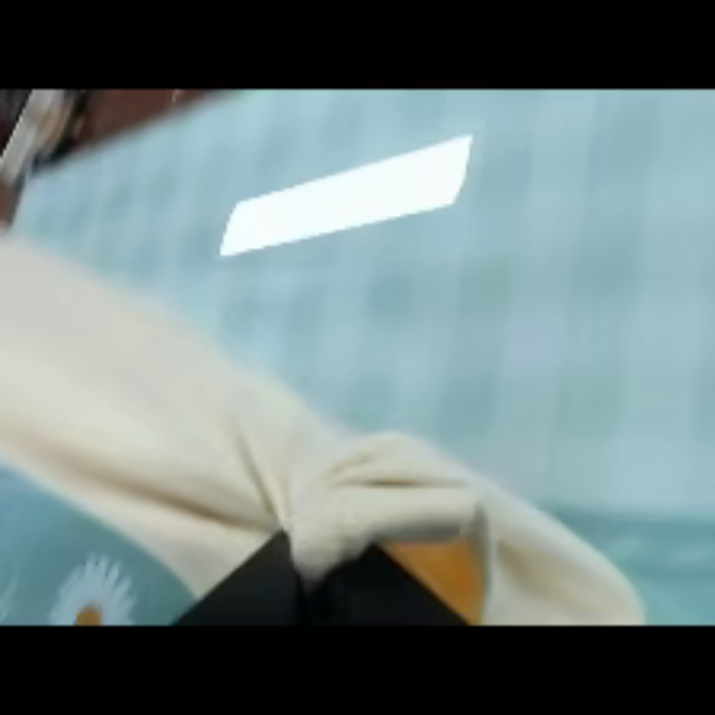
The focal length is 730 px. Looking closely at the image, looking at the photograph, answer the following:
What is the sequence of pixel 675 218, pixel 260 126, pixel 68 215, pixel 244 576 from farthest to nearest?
pixel 68 215, pixel 260 126, pixel 675 218, pixel 244 576

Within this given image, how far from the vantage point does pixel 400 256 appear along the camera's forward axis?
52.3cm

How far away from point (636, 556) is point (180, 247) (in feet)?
1.60

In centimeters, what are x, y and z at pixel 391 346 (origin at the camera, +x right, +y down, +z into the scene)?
(5.6, -3.6, 50.9)

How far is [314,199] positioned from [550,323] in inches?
9.64

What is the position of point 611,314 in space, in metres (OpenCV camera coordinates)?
(0.171, -0.048, 0.416)

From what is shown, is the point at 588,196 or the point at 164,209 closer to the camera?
the point at 588,196

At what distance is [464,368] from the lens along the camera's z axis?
1.536 feet

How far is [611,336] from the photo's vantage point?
0.41 metres

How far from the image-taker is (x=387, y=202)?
548 mm

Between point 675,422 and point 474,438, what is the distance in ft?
0.37

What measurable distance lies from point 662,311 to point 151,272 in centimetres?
47.6

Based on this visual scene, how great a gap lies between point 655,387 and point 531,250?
11.8 centimetres

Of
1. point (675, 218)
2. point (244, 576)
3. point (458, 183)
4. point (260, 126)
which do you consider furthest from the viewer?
point (260, 126)

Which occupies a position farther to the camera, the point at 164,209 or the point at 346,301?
the point at 164,209

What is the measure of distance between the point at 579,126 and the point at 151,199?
17.68 inches

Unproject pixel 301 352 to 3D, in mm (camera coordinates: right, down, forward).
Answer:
(-6, -35, 560)

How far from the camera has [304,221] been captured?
600 mm

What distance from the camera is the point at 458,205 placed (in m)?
0.50

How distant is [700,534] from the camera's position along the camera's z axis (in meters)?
0.36

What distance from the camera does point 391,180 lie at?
1.815 feet

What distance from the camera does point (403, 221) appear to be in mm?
531

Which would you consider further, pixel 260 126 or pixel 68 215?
pixel 68 215
